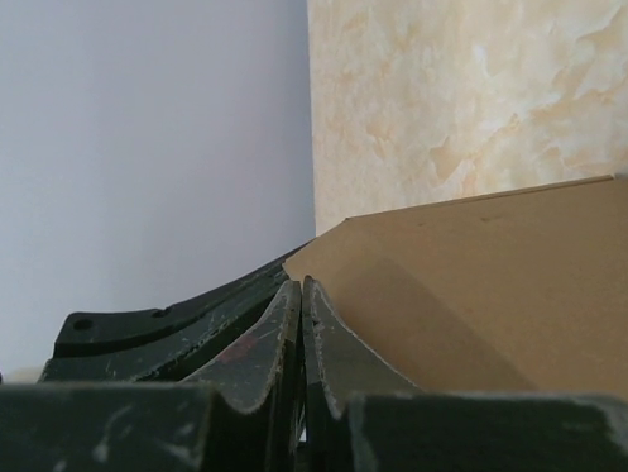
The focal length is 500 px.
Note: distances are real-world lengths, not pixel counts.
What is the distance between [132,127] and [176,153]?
0.213 feet

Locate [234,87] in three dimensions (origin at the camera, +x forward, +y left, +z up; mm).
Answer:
(668, 108, 201)

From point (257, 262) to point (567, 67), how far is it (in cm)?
53.7

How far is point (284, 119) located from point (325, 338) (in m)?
0.625

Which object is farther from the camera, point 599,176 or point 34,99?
point 34,99

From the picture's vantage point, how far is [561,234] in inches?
6.84

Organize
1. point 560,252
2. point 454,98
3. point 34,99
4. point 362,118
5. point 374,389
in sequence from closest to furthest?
point 374,389
point 560,252
point 454,98
point 362,118
point 34,99

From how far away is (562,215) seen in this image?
0.188 meters

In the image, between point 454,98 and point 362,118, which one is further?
point 362,118

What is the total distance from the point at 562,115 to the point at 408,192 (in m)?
0.176

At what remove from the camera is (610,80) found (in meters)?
0.220

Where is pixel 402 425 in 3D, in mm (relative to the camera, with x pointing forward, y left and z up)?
(32, -6, -12)

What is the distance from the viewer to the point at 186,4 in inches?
24.83

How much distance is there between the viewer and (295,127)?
70.0 cm

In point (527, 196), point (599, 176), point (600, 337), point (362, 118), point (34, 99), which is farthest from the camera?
point (34, 99)

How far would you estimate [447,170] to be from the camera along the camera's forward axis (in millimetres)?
356

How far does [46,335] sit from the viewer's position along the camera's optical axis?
2.170ft

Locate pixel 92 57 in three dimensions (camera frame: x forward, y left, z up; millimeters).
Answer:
(613, 278, 224)

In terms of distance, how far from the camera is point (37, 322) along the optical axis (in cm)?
65.5

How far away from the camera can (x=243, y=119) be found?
0.679m

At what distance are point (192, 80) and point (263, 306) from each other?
1.776 feet

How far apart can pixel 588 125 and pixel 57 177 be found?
0.605 meters

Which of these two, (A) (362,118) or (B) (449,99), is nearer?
(B) (449,99)
